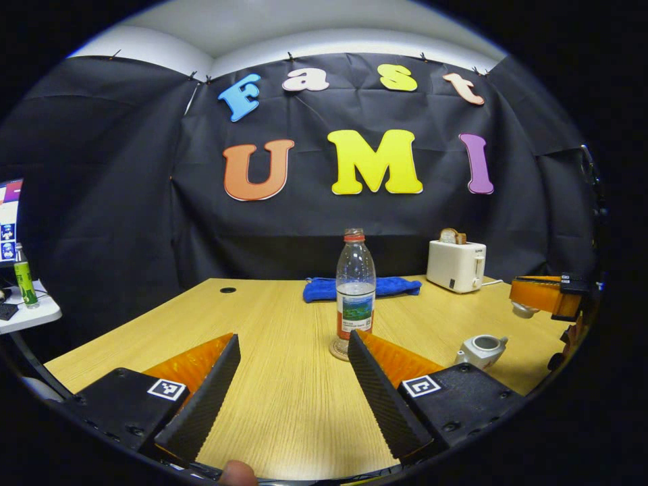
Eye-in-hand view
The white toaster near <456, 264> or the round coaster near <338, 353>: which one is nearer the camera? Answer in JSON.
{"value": "round coaster"}

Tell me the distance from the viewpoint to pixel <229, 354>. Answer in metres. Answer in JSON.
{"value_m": 0.107}

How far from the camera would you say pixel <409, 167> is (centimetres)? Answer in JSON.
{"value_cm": 72.5}

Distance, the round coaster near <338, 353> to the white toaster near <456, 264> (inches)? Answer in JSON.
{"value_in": 17.5}

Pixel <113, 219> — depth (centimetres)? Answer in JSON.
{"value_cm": 45.6}

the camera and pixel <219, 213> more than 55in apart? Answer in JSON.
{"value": false}

